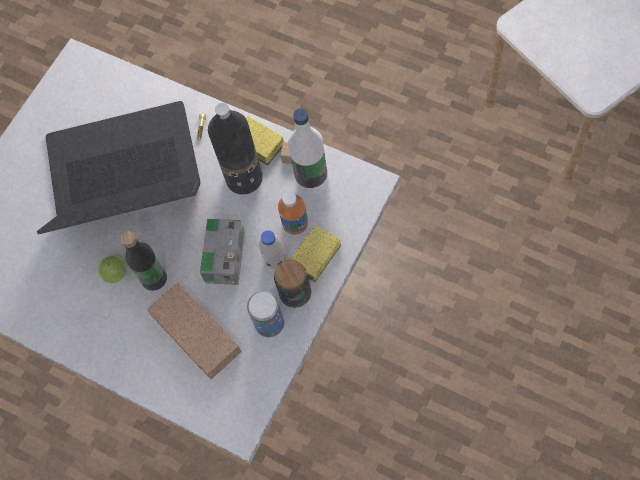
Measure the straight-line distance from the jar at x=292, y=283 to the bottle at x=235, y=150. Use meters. 0.31m
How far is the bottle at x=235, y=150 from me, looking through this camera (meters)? 2.04m
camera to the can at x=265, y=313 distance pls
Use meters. 1.98m
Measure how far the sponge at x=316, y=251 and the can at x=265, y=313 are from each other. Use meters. 0.22m
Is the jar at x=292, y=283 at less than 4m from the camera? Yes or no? yes
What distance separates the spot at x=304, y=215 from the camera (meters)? 2.13m
